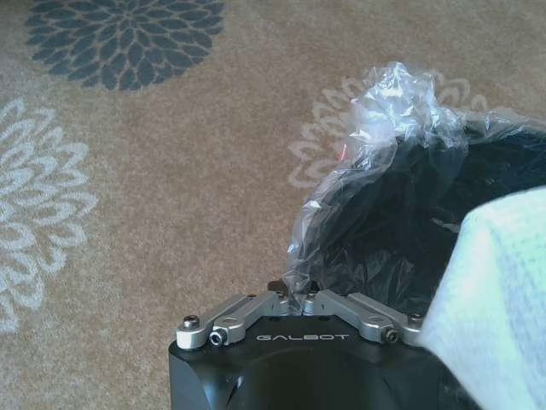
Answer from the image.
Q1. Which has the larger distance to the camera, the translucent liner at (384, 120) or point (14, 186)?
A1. point (14, 186)

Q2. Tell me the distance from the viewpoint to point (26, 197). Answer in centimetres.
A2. 50.6 cm

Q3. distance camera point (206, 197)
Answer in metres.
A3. 0.523 m

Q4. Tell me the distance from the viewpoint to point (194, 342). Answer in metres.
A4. 0.123 m

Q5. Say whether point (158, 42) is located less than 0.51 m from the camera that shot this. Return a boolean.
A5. false

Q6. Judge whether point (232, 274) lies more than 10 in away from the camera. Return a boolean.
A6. true

